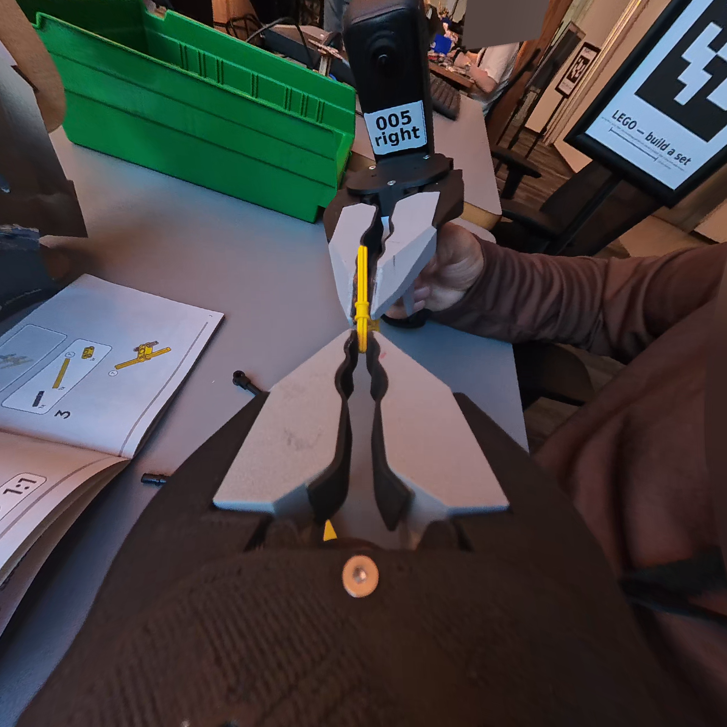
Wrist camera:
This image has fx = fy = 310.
<question>Give an estimate of the distance between the green bin seen at x=197, y=118 and the grey table seen at x=236, y=251. I need it in cm. No need to be exact.</question>
<answer>13</answer>
<question>Checking: how far is point x=542, y=641 from my camera right now, in cm? No need to be exact.</question>
<answer>4</answer>
<question>Which is at less depth: the open instruction booklet seen at x=98, y=374 or the green bin seen at x=197, y=118?</question>
<answer>open instruction booklet</answer>
